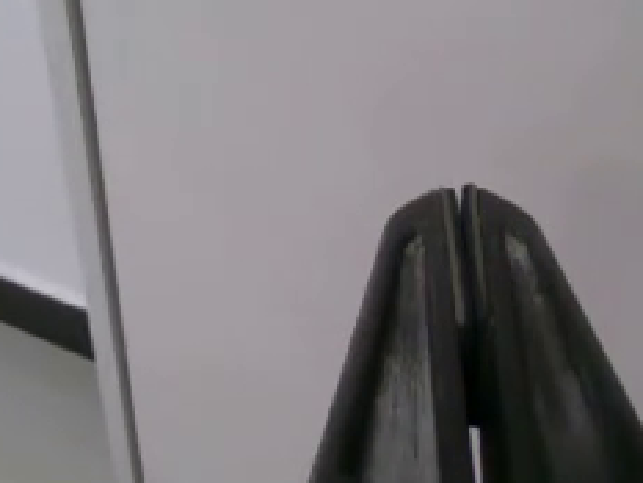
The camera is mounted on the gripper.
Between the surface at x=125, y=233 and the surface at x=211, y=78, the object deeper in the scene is the surface at x=125, y=233.
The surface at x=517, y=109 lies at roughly 8.9 inches from the camera.
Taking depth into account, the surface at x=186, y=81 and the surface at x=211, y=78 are 0.3 inches apart.
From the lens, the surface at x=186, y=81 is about 10.4 inches away.
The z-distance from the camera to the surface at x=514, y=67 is 8.7 inches.
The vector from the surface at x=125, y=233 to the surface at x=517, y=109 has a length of 6.1 inches.
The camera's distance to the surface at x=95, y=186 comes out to 12.2 inches.
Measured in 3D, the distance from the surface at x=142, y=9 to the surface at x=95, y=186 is 3.0 inches.
